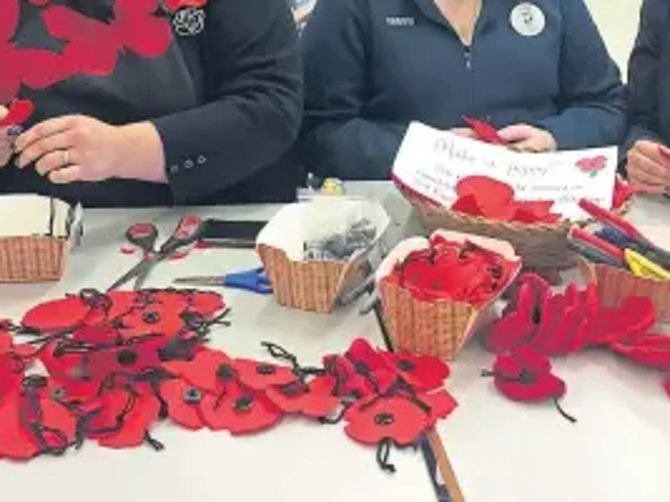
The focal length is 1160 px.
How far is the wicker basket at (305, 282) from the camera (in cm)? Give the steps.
Opposite edges: (258, 257), (368, 266)
Real size parallel to the image plane ~ 15.7 cm
Size in pixels = sqrt((368 - 258)**2 + (266 - 257)**2) = 110 px
Depth = focal length * real size / size in pixels = 1160 * 15.7 / 110 = 165.6 cm
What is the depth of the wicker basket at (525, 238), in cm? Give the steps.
Opposite edges: (402, 196), (632, 194)
Real size parallel to the image plane ~ 35.0 cm
Size in pixels = sqrt((632 - 402)**2 + (196 - 194)**2) = 230 px
Depth = focal length * real size / size in pixels = 1160 * 35.0 / 230 = 176.5 cm
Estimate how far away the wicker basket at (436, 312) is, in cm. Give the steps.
Opposite edges: (376, 273), (518, 273)
Real size parallel to the image plane ~ 18.6 cm
Size in pixels = 518 - 376 = 142 px
Depth = focal length * real size / size in pixels = 1160 * 18.6 / 142 = 151.9 cm
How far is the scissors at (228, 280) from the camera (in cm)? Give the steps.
Opposite edges: (173, 281), (269, 281)
Real size parallel to the image plane ~ 14.6 cm
Size in pixels = 269 - 173 = 96 px
Depth = focal length * real size / size in pixels = 1160 * 14.6 / 96 = 176.4 cm
